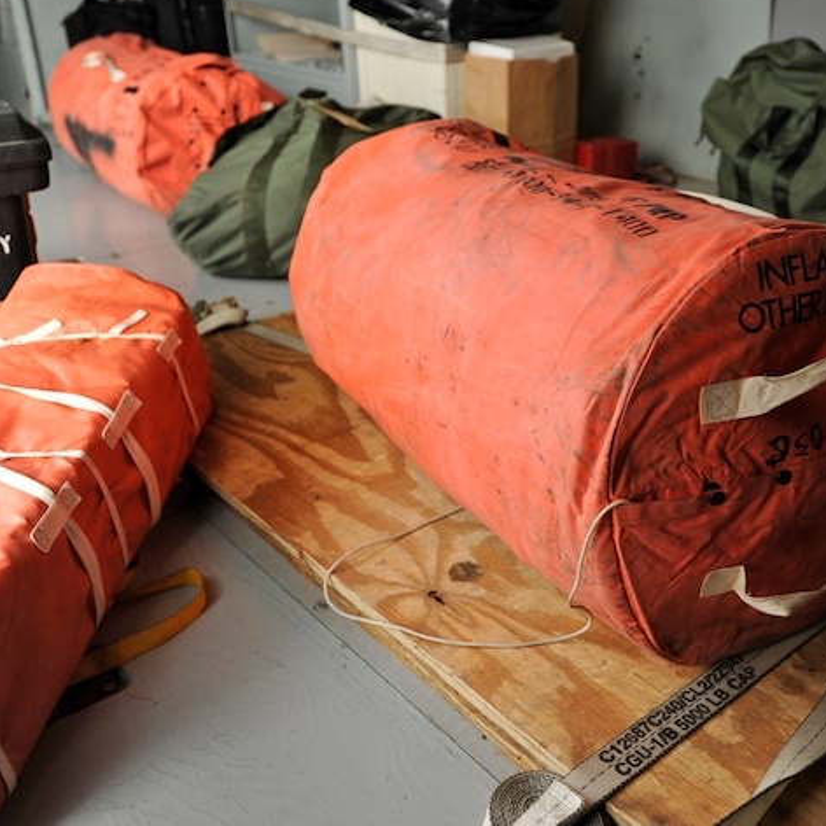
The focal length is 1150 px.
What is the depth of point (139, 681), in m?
1.415
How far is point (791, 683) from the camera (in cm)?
134.1
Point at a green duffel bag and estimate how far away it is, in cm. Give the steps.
Location: (270, 181)
Endpoints: (189, 254), (417, 107)
Apparent span = sqrt((417 - 189)^2 + (254 - 107)^2) = 271 px
Real span ≈ 58.2 cm
Depth = focal length * real span / apparent span = 1150 * 58.2 / 271 = 247.0 cm
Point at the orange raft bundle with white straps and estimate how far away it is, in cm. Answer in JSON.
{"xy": [627, 378], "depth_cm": 119.0}
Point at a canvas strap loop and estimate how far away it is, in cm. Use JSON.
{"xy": [800, 380], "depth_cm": 121.8}
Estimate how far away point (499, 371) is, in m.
1.339
